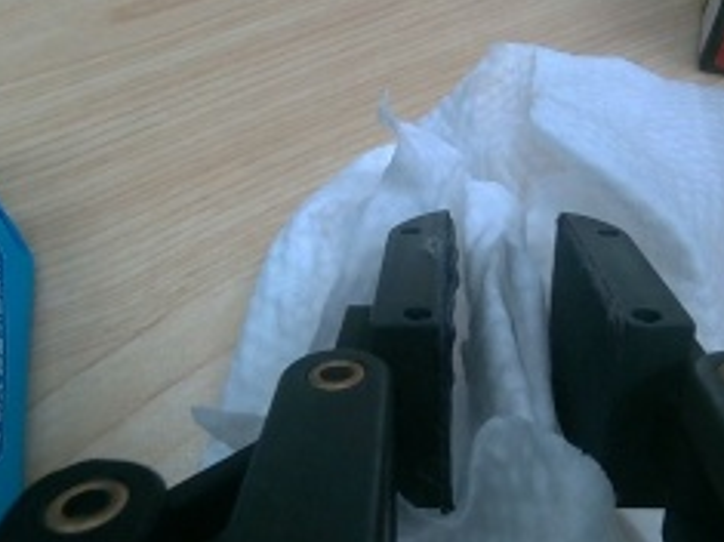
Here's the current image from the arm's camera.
Prompt: What depth does the camera see the wipe at [605, 158] at? A rough figure will do. Answer in a sentence.
Response: I'd estimate 5 inches.

Prompt: Okay, the point at [251, 112] versus the point at [35, 380]: which one's closer to the camera? Answer in a sentence.
Response: The point at [35, 380] is in front.

Prompt: Distance of the wipe at [605, 158] relative to the point at [294, 16]? A rough figure will do. Tell me briefly.
Response: 4 inches

Prompt: The point at [87, 275] and the point at [522, 377]: distance? A rough figure will do. Answer in a sentence.
Response: It comes to 4 inches.

Prompt: depth from camera for the point at [522, 377]
A rough figure will do. Tell me briefly.
Response: Looks like 4 inches.

Prompt: Which one is more in the foreground, the point at [294, 16] or the point at [211, 198]? Answer in a sentence.
Response: The point at [211, 198] is in front.

